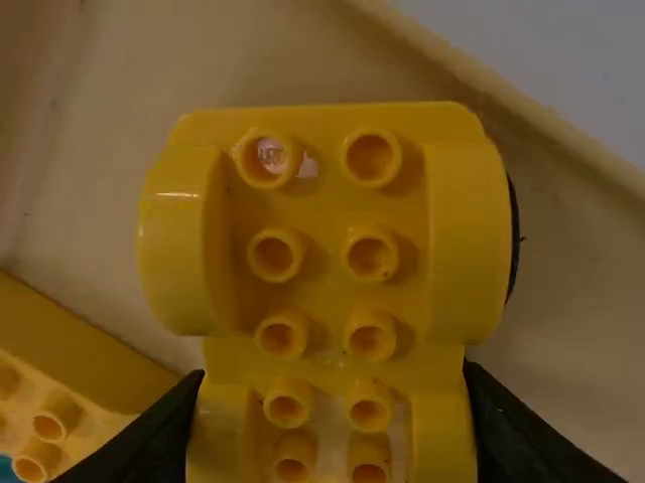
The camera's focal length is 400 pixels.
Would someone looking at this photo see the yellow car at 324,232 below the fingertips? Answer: no
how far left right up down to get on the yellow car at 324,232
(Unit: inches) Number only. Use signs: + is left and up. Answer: +0.1, +1.8
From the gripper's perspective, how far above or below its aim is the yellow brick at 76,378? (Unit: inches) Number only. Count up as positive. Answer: +0.2
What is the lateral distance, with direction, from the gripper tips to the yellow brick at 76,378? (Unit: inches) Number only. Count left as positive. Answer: +2.3
